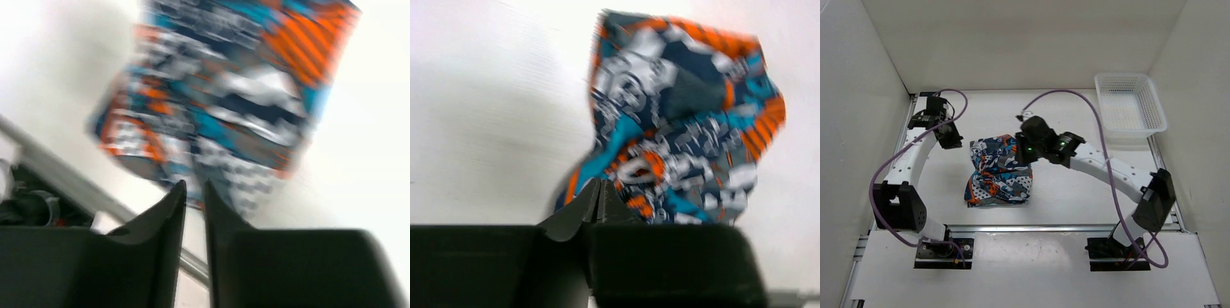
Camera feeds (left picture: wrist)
fingertip plane to the grey metal rail at x=65, y=174:
6 inches
the grey metal rail at x=65, y=174 left/right from fingers:
9 inches to the left
